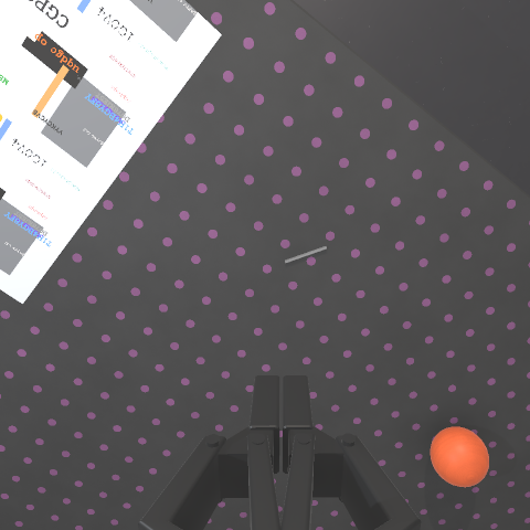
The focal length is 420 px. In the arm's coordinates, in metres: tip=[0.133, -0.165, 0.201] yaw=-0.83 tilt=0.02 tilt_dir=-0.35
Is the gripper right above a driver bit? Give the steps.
Driver bit: pixel (306, 254)
Going straight down, the gripper lands at: (276, 249)
Error right in the image ≈ 0.026 m
Error up in the image ≈ -0.004 m
Image right, in the arm's axes = (cos(yaw), sin(yaw)) = (cos(-0.83), sin(-0.83)) = (0.675, -0.738)
Image up, in the arm's axes = (-sin(yaw), cos(yaw)) = (0.738, 0.675)
Move = error right * image right + error up * image up = 0.026 * (0.675, -0.738) + (-0.004) * (0.738, 0.675) = (0.015, -0.022) m
Goal = tip + move = (0.133, -0.165) + (0.015, -0.022) = (0.148, -0.187) m
Length of the move = sqrt(0.015^2 + (-0.022)^2) = 0.027 m
Lined up (within 0.02 m)? 0.027 >= 0.02, so no
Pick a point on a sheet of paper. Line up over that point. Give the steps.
Sheet of paper: pixel (48, 118)
Going straight down, the gripper lands at: (276, 249)
Error right in the image ≈ -0.184 m
Error up in the image ≈ 0.111 m
Image right, in the arm's axes = (cos(yaw), sin(yaw)) = (cos(-0.83), sin(-0.83)) = (0.675, -0.738)
Image up, in the arm's axes = (-sin(yaw), cos(yaw)) = (0.738, 0.675)
Move = error right * image right + error up * image up = -0.184 * (0.675, -0.738) + 0.111 * (0.738, 0.675) = (-0.042, 0.211) m
Goal = tip + move = (0.133, -0.165) + (-0.042, 0.211) = (0.091, 0.046) m
Length of the move = sqrt((-0.042)^2 + 0.211^2) = 0.215 m
Already lined up (within 0.02 m)? 0.215 >= 0.02, so no
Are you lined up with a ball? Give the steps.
Ball: pixel (459, 456)
Going straight down, the gripper lands at: (276, 249)
Error right in the image ≈ 0.177 m
Error up in the image ≈ -0.197 m
Image right, in the arm's axes = (cos(yaw), sin(yaw)) = (cos(-0.83), sin(-0.83)) = (0.675, -0.738)
Image up, in the arm's axes = (-sin(yaw), cos(yaw)) = (0.738, 0.675)
Move = error right * image right + error up * image up = 0.177 * (0.675, -0.738) + (-0.197) * (0.738, 0.675) = (-0.026, -0.264) m
Goal = tip + move = (0.133, -0.165) + (-0.026, -0.264) = (0.107, -0.429) m
Length of the move = sqrt((-0.026)^2 + (-0.264)^2) = 0.265 m
Lined up (within 0.02 m)? 0.265 >= 0.02, so no
